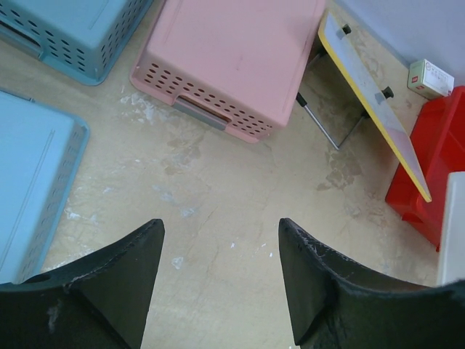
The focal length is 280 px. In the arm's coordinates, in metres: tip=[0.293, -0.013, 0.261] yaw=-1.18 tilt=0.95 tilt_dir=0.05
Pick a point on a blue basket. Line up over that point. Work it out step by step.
Blue basket: pixel (44, 139)
Where the gripper would land: (146, 203)
Offset right in the image ≈ -0.103 m
Offset up in the image ≈ 0.063 m
Image right, in the arm's axes = (cos(yaw), sin(yaw)) = (cos(-1.18), sin(-1.18)) = (0.381, -0.925)
Image up, in the arm's axes = (-sin(yaw), cos(yaw)) = (0.925, 0.381)
Move = offset right · image right + offset up · image up = -0.103 · (0.381, -0.925) + 0.063 · (0.925, 0.381) = (0.019, 0.119) m
New position = tip + move = (0.293, -0.013) + (0.019, 0.119) = (0.312, 0.106) m
Distance to move = √(0.019² + 0.119²) = 0.121 m
Lined up already (within 0.02 m)? 0.121 ≥ 0.02, so no
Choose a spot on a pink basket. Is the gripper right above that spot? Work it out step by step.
Pink basket: pixel (225, 61)
Where the gripper would land: (146, 203)
Offset right in the image ≈ 0.073 m
Offset up in the image ≈ 0.168 m
Image right, in the arm's axes = (cos(yaw), sin(yaw)) = (cos(-1.18), sin(-1.18)) = (0.381, -0.925)
Image up, in the arm's axes = (-sin(yaw), cos(yaw)) = (0.925, 0.381)
Move = offset right · image right + offset up · image up = 0.073 · (0.381, -0.925) + 0.168 · (0.925, 0.381) = (0.183, -0.004) m
New position = tip + move = (0.293, -0.013) + (0.183, -0.004) = (0.476, -0.017) m
Distance to move = √(0.183² + (-0.004)²) = 0.183 m
Lined up (within 0.02 m)? 0.183 ≥ 0.02, so no
